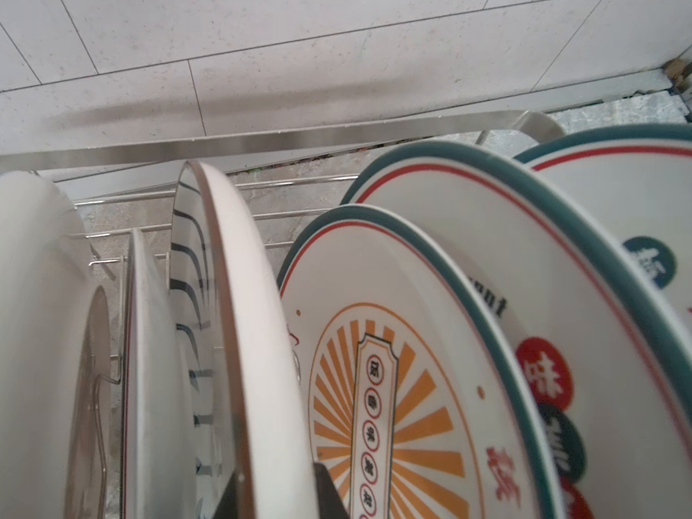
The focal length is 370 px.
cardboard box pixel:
Cardboard box not found.
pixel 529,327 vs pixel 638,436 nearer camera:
Pixel 638,436.
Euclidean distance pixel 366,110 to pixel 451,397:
28 centimetres.
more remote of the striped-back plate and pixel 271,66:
Pixel 271,66.
